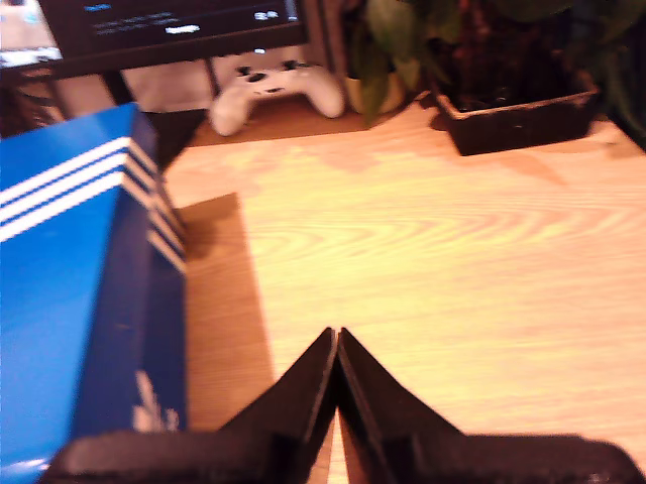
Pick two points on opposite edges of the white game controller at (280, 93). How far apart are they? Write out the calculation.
Real size ≈ 15.0 cm
Edge pixels: (212, 105), (337, 84)
Apparent size = √((337 - 212)² + (105 - 84)²) = 127 px
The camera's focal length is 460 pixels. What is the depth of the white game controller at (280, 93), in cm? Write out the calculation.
Distance from the camera = focal length · real size / apparent size = 460 · 15.0 / 127 = 54.3 cm
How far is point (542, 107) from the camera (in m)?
0.39
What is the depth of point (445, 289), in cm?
29.9
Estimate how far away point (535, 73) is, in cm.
44.9
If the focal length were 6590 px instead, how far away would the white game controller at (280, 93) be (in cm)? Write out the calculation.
Distance from the camera = focal length · real size / apparent size = 6590 · 15.0 / 127 = 778.3 cm
